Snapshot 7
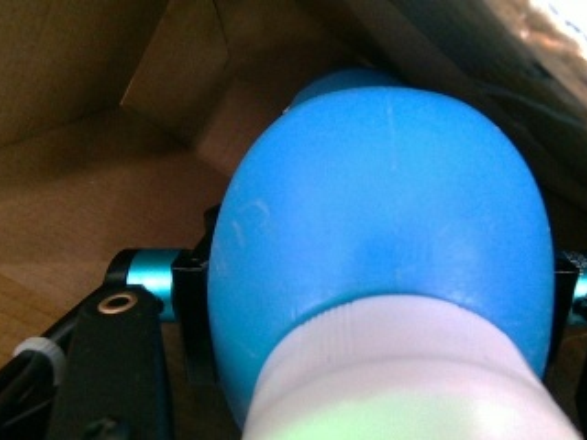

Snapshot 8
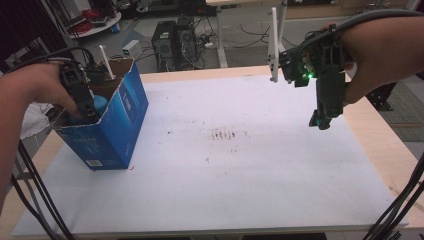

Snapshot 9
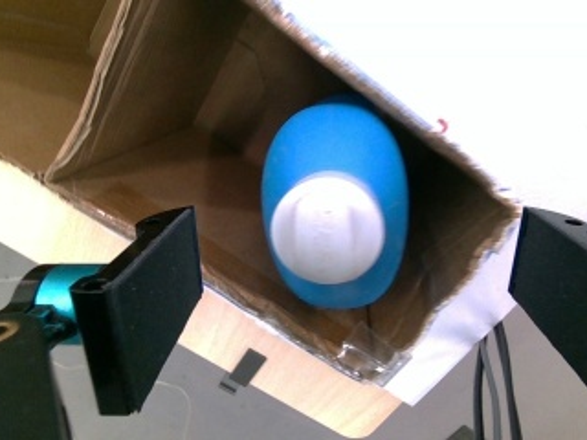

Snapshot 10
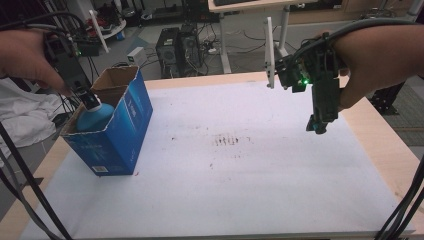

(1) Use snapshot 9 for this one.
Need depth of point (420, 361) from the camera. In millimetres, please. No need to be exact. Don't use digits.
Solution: Three hundred fifty-one millimetres
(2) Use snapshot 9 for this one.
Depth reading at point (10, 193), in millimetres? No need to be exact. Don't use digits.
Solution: Three hundred eighty-five millimetres
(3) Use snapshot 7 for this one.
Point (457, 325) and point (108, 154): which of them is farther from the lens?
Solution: Point (108, 154)
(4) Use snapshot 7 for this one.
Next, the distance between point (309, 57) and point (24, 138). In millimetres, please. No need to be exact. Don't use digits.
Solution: One hundred thirty-six millimetres
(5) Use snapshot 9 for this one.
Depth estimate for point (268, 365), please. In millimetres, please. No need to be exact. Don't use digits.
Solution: Four hundred eleven millimetres
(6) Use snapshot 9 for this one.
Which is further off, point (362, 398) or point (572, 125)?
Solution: Point (362, 398)
